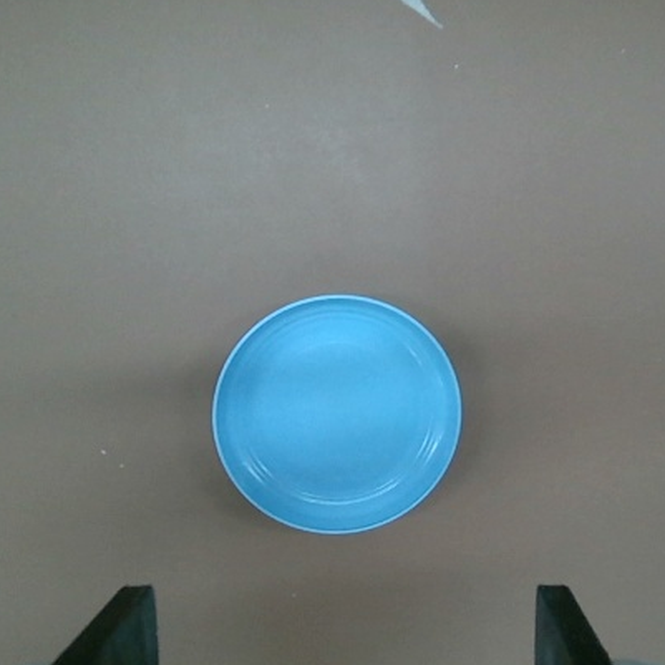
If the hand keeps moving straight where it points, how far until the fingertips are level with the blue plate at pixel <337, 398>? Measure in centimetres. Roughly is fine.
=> 37 cm
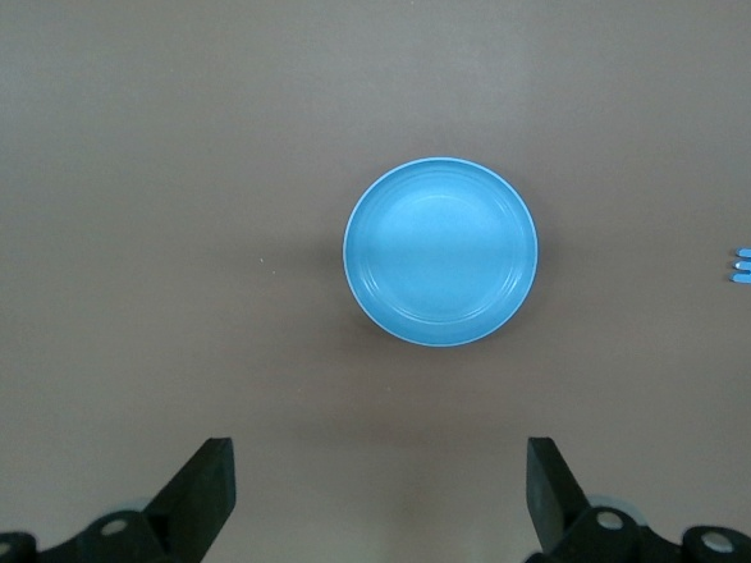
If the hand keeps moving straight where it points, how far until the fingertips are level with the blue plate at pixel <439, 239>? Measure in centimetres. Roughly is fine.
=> 36 cm
